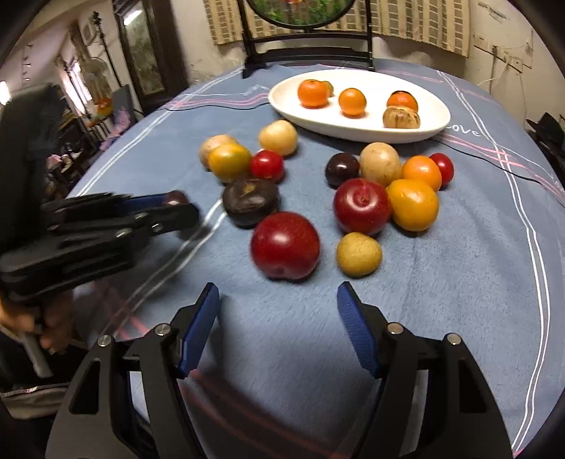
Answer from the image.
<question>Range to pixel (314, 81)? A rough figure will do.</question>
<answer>246 millimetres.</answer>
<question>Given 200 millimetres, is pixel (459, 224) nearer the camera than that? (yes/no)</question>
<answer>Yes.</answer>
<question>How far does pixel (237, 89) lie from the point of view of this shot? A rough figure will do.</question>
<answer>399 millimetres.</answer>
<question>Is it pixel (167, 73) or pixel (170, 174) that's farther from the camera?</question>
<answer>Pixel (167, 73).</answer>
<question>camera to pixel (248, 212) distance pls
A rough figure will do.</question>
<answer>151 millimetres.</answer>
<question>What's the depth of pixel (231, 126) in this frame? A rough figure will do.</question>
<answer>281 millimetres.</answer>
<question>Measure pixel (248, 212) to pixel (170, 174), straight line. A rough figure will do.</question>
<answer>149 millimetres.</answer>
